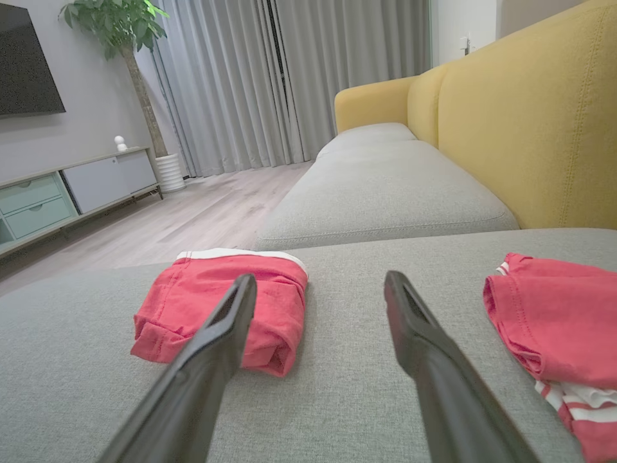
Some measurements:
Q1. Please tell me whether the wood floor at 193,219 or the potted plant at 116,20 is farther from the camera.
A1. the potted plant

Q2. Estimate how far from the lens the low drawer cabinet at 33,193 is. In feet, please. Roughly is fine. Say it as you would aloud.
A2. six feet

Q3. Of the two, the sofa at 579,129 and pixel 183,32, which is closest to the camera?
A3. the sofa at 579,129

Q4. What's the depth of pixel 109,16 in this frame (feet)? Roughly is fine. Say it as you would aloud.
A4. nine feet

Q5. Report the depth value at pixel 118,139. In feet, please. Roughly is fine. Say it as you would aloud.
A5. ten feet

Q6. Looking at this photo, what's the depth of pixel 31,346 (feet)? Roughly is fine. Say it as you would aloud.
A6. one foot

